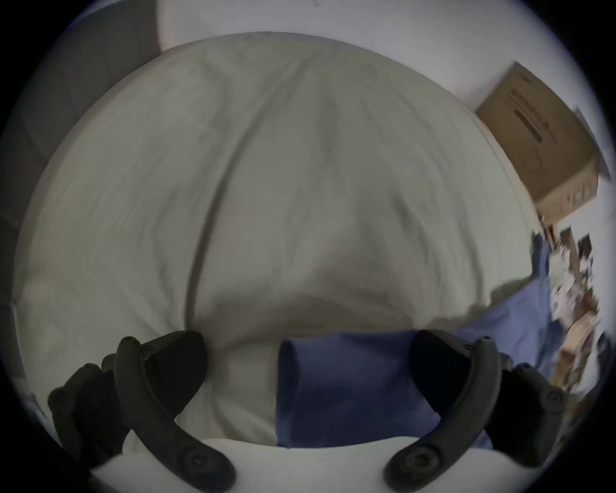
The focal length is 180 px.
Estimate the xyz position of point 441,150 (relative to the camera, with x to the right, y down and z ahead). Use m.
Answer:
(0.146, -0.106, 0.146)

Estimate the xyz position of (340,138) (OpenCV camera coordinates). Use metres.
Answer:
(0.023, -0.077, 0.113)

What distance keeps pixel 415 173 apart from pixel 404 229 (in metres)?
0.057

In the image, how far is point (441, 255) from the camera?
3.83 inches

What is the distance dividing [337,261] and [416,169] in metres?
0.106

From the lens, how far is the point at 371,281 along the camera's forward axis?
83mm

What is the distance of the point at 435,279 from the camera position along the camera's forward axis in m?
0.091

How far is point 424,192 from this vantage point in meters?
0.112

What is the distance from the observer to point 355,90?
0.152 metres

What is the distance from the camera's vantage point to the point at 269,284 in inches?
2.97

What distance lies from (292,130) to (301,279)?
0.097m

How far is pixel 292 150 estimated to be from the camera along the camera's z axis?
0.101 m

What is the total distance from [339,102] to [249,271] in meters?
0.164

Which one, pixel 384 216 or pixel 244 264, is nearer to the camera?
pixel 244 264

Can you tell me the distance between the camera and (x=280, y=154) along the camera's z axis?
98 millimetres

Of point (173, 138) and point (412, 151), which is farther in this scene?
point (412, 151)

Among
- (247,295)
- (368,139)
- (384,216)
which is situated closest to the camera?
(247,295)

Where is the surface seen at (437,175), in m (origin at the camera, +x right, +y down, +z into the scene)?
(0.113, -0.063, 0.125)

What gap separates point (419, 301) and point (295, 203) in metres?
0.084

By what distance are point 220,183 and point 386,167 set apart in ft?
0.349

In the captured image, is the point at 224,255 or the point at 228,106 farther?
the point at 228,106

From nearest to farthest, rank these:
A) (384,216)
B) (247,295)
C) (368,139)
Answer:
(247,295), (384,216), (368,139)

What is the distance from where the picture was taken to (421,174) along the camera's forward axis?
0.119 meters
